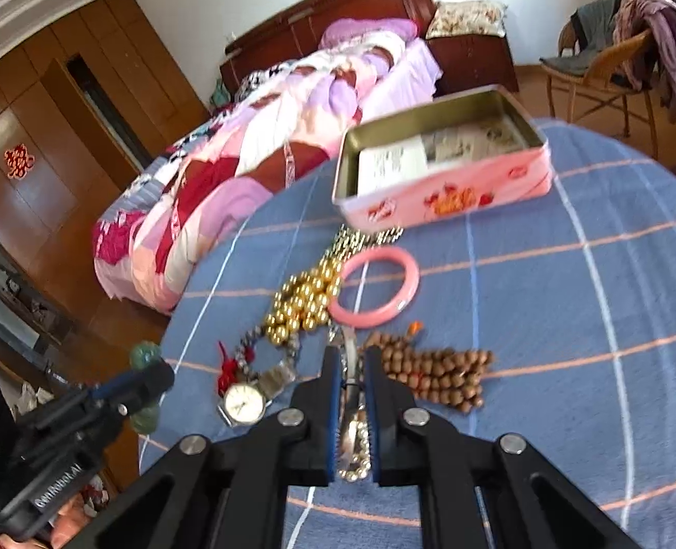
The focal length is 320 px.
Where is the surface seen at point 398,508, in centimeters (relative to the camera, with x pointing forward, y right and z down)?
(13.6, 3.2, 12.8)

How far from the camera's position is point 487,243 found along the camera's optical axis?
0.228 metres

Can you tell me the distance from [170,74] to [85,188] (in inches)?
64.68

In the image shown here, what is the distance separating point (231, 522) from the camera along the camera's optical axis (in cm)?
4.5

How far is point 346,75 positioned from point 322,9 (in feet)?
4.846

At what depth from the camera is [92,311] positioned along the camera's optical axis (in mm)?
2065

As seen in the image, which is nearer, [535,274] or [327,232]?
[535,274]

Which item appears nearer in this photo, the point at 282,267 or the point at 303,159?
the point at 282,267

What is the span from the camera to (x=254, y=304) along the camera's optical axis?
304 mm

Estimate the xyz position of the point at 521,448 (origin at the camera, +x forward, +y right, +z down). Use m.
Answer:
(0.059, 0.044, 0.042)

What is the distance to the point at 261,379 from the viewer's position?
225 millimetres

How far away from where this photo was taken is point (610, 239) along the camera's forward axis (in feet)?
0.558

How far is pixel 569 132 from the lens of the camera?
0.822ft

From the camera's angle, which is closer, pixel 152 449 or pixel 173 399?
pixel 152 449

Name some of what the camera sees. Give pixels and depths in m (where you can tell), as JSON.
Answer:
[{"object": "red tassel", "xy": [224, 369], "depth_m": 0.256}, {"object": "wristwatch", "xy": [246, 402], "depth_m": 0.215}, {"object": "pearl strand", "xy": [355, 444]}]

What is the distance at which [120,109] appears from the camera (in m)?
2.255

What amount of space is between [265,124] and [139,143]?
2.523m

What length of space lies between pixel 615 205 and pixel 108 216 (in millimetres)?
2008
